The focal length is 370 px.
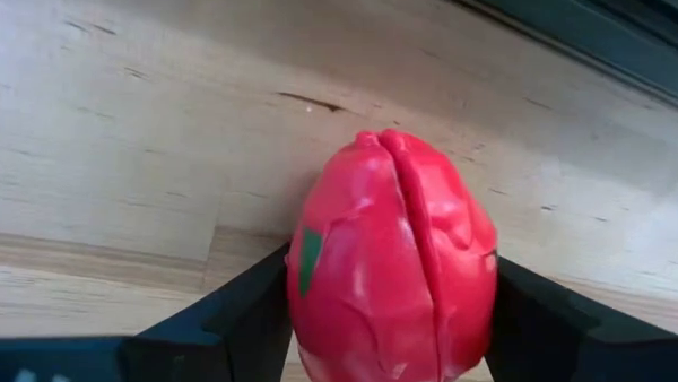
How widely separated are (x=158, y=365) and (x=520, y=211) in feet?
0.313

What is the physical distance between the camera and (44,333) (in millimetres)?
92

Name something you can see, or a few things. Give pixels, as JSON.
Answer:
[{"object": "black frame rail", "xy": [613, 38]}]

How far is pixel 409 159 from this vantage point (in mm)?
75

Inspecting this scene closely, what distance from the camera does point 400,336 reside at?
0.070 metres

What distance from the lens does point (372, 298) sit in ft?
0.229

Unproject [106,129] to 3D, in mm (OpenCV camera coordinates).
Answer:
(-44, -12, 70)

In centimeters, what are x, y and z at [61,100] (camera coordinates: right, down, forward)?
(-4.9, -1.6, 6.7)

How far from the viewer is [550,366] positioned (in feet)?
0.208

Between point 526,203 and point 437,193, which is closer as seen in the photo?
point 437,193

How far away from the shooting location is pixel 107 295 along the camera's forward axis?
0.091m

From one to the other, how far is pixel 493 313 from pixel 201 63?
8.0 cm

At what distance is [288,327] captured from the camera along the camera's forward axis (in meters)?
0.091

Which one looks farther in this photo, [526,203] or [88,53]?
[526,203]

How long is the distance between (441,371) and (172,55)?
8.0 centimetres

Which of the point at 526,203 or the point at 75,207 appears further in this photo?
the point at 526,203

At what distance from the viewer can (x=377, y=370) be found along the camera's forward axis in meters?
0.072
